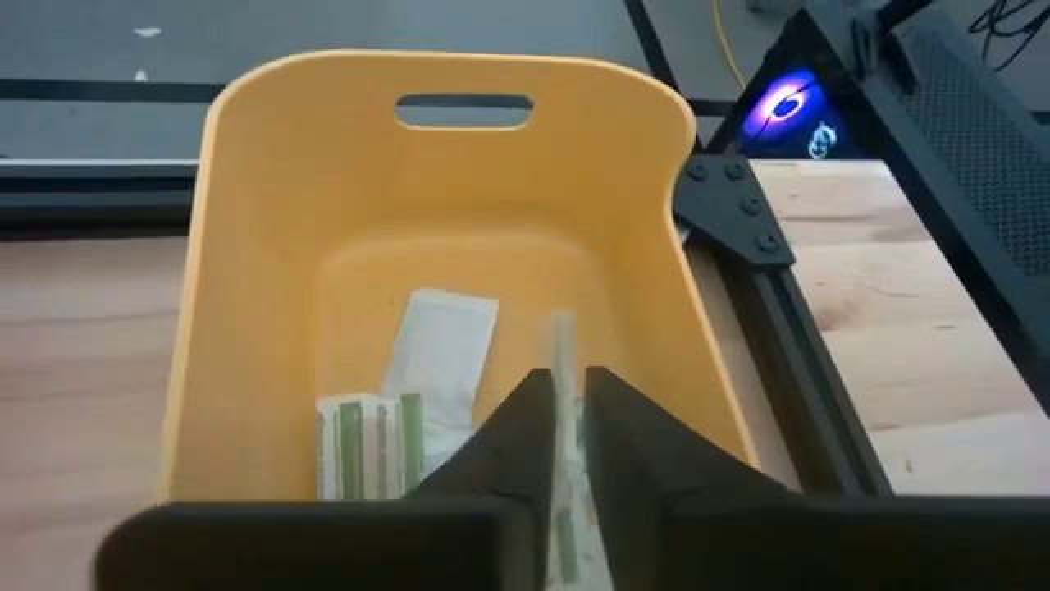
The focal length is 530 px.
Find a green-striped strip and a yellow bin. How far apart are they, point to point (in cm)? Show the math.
Green-striped strip: pixel (351, 434), depth ≈ 17.1 cm
Yellow bin: pixel (358, 207), depth ≈ 20.0 cm
Gap across the image ≈ 7.8 cm
Depth gap = 20.0 − 17.1 = 2.9 cm
Straight-line distance = √(gap across the image² + depth gap²) = √(7.8² + 2.9²) = 8.3 cm
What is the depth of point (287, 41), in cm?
145.4
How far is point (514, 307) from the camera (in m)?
0.210
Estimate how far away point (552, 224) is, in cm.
22.1
